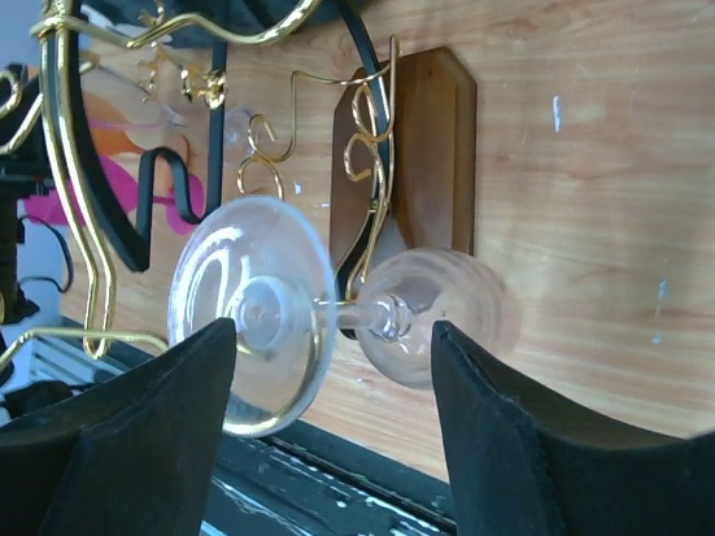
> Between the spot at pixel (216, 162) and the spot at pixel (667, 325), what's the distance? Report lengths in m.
approximately 0.294m
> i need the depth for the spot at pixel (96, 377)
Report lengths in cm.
approximately 72.2cm
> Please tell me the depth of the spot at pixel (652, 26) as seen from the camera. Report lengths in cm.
approximately 33.3cm
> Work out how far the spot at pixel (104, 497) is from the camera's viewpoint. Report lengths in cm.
approximately 6.9cm
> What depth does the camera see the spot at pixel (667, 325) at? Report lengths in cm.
approximately 32.2cm
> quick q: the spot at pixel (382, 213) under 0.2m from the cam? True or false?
false
